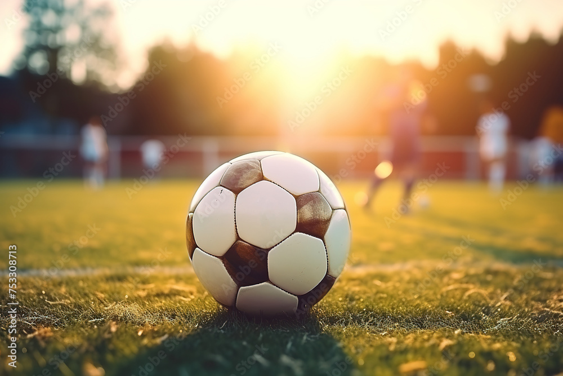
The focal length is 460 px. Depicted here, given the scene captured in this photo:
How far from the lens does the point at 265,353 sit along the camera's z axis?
206 cm

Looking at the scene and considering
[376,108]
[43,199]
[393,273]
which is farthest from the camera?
[43,199]

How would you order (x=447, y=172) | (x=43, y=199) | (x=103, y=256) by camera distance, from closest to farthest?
1. (x=103, y=256)
2. (x=43, y=199)
3. (x=447, y=172)

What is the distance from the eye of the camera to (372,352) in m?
2.12

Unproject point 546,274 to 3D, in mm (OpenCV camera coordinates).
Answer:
(2264, 739, 3912)

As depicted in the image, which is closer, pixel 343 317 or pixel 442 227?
pixel 343 317

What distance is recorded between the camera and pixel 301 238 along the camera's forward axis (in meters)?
2.44

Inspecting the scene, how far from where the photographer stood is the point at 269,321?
2.56 metres

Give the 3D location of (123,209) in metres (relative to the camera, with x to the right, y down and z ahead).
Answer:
(-3.20, 0.44, 9.26)

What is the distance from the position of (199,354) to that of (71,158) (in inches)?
1024

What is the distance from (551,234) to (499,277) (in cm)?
314

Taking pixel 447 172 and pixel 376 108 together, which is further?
pixel 447 172

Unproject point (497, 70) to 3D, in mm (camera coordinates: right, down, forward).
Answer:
(15446, -8377, 32812)

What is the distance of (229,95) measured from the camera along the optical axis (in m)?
32.6

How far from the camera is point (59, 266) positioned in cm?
412

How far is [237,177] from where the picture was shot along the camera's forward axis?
8.46 ft

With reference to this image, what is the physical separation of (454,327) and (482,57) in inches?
1382

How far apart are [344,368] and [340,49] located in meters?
33.9

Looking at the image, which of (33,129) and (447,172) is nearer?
(447,172)

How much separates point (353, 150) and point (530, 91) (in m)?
16.1

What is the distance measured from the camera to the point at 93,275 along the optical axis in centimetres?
373

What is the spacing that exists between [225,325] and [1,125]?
38172 millimetres

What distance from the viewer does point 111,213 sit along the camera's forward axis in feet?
27.9
